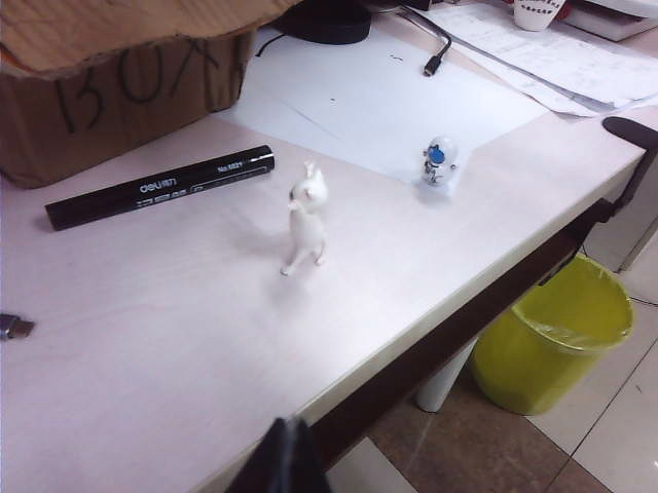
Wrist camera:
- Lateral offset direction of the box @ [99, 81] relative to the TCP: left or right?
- Left, judging by the image.
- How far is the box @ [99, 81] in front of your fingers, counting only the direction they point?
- 22.7 centimetres ahead.
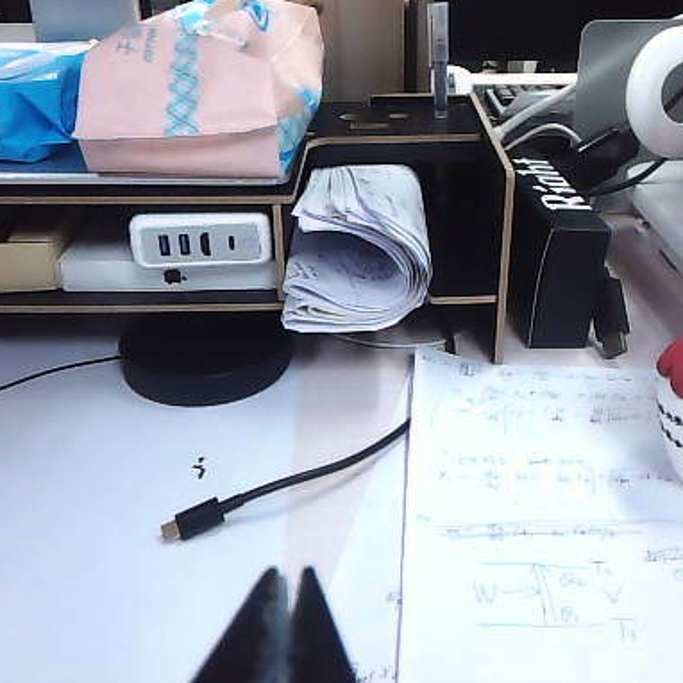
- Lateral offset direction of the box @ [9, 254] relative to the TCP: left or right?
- Left, judging by the image.
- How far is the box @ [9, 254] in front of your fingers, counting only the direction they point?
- 33.5 centimetres ahead.
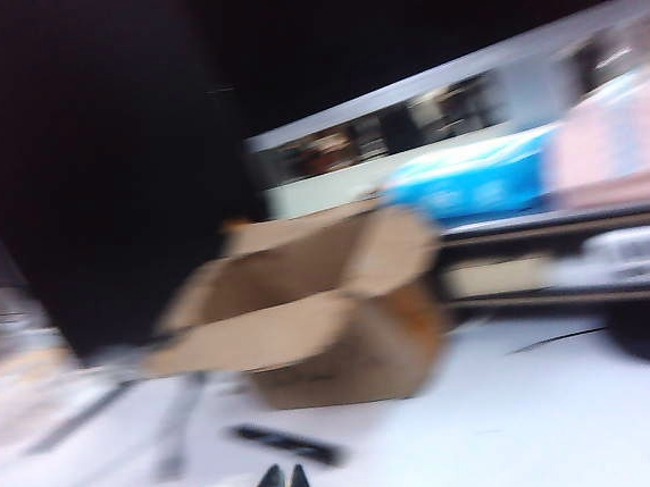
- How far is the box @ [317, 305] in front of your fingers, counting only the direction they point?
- 26.1 centimetres ahead.
